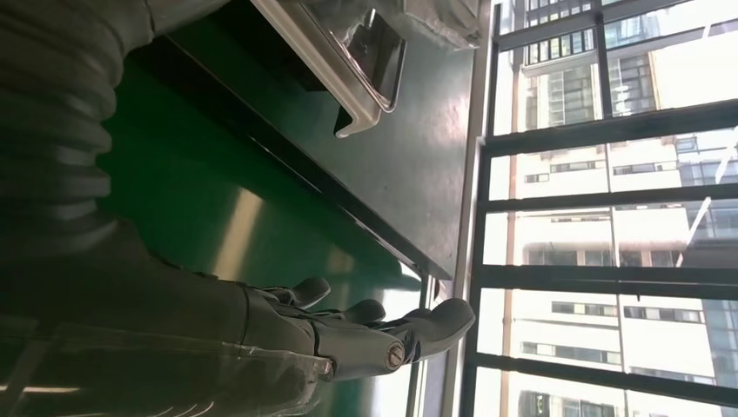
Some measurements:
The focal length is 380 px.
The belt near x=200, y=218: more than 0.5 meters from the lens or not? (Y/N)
N

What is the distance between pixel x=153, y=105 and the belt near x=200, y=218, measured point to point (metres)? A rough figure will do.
0.10 meters

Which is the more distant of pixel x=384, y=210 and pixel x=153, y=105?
pixel x=384, y=210

